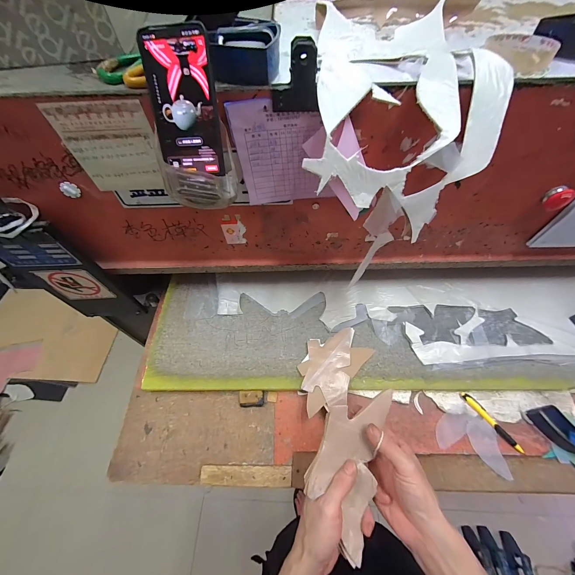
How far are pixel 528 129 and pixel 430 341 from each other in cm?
39.9

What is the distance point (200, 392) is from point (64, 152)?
480mm

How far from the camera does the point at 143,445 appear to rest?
1.683ft

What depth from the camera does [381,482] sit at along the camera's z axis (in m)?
0.351

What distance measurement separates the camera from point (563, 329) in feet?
1.909

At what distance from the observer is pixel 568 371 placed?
0.532 meters

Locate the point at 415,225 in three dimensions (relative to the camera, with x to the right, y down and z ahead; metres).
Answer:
(0.172, -0.083, 0.343)

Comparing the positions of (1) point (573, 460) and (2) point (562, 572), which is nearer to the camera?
(1) point (573, 460)

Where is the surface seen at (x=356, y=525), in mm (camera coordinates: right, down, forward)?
(85, 292, 314)

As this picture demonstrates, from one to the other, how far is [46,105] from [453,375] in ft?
2.598

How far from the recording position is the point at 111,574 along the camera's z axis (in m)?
1.178

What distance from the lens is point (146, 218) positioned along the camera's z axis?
1.566 ft

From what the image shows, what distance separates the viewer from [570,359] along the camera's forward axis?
537 millimetres

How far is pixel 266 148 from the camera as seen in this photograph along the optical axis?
14.25 inches

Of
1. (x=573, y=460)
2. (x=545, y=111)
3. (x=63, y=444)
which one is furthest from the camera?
(x=63, y=444)

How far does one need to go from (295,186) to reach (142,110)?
0.222 meters

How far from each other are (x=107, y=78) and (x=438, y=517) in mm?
664

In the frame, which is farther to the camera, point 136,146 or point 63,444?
point 63,444

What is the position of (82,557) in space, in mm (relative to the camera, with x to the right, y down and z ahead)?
(-1053, 1391, 1320)

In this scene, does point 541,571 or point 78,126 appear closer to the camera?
point 78,126

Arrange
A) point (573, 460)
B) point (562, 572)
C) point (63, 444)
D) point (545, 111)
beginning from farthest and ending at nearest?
point (63, 444)
point (562, 572)
point (573, 460)
point (545, 111)

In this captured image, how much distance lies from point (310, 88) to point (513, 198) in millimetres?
391

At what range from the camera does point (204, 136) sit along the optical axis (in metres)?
0.301
